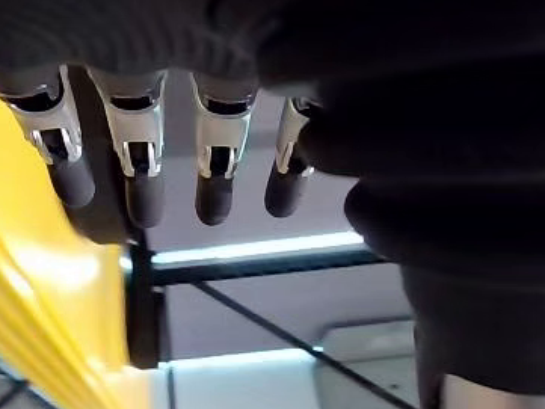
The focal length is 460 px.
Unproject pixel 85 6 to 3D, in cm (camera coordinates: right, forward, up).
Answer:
(-2.9, 7.3, 2.9)

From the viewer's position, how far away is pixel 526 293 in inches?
2.76

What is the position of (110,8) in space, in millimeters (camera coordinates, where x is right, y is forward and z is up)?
(-24, 73, 29)

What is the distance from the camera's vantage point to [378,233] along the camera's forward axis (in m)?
0.078

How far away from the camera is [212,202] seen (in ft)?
0.677

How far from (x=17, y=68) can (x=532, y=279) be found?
0.314ft

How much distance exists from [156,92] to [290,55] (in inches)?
3.06

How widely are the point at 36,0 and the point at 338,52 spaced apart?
47 mm

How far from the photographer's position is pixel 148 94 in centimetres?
12.9

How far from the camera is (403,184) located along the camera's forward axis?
7.2cm

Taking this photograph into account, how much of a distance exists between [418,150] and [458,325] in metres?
0.038

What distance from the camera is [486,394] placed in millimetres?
92

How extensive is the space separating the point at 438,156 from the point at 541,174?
1.2cm

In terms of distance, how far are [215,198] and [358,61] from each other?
151 mm

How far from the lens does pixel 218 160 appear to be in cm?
18.3

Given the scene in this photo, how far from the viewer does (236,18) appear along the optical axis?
65 millimetres

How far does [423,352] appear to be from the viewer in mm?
98

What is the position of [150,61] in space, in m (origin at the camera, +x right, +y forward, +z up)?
(-0.022, 0.084, 0.025)
